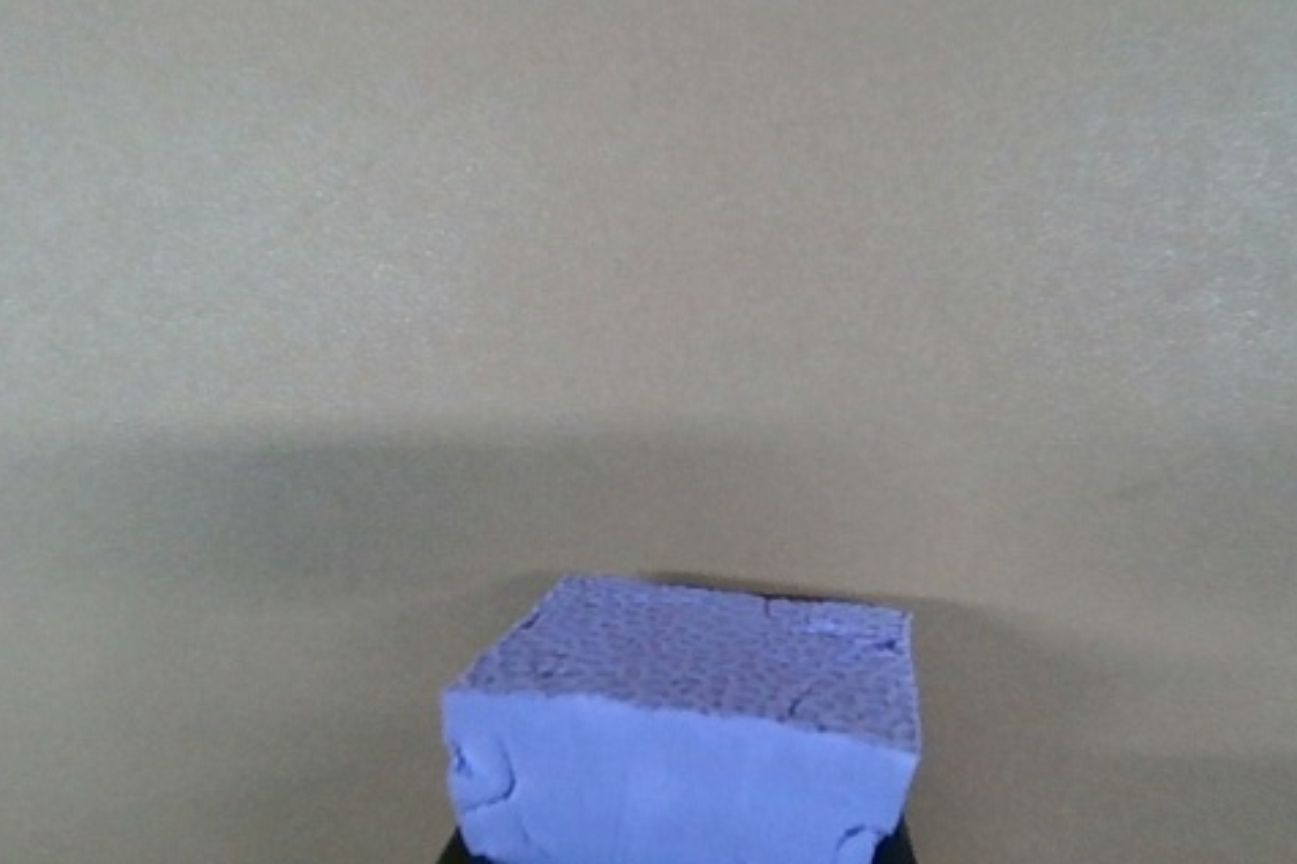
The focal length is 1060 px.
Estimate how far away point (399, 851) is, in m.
0.216
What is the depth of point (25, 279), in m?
0.216
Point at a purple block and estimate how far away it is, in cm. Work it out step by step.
Position in the image: (685, 764)
Edge pixels: (467, 838), (881, 838)
Size in pixels = 881 − 467 = 414 px
True size ≈ 5.3 cm
Distance from the camera = focal length × true size ÷ size in pixels = 1060 × 5.3 ÷ 414 = 13.6 cm
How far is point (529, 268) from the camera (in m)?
0.203
